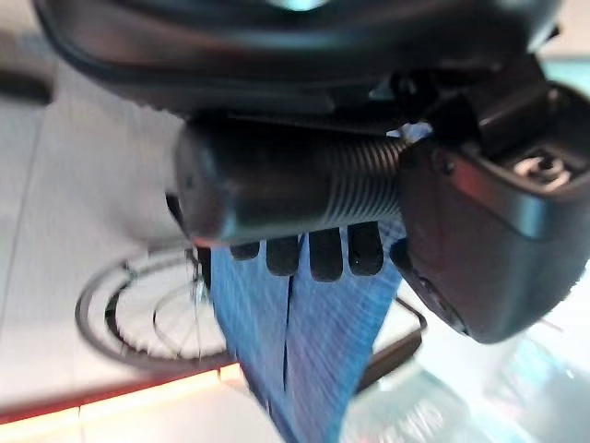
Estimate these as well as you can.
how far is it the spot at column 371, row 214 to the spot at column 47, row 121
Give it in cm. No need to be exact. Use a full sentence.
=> The estimated distance from the spot at column 47, row 121 to the spot at column 371, row 214 is 71 cm.
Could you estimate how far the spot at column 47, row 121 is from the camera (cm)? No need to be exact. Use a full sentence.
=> The camera is separated from the spot at column 47, row 121 by 53 cm.
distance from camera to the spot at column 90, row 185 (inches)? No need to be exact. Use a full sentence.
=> In camera coordinates, the spot at column 90, row 185 has a depth of 25 in.
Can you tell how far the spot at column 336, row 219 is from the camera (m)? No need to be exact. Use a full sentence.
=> The distance from the camera to the spot at column 336, row 219 is 0.08 m.
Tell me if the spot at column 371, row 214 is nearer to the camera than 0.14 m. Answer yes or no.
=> Yes.
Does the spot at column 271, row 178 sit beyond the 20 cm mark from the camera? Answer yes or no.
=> No.
